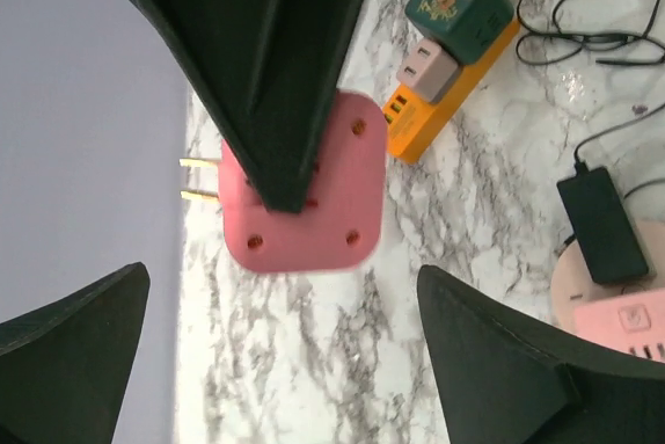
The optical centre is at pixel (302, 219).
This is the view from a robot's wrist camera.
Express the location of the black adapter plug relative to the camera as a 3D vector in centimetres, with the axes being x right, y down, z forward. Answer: (18.6, 1.1, 27.5)
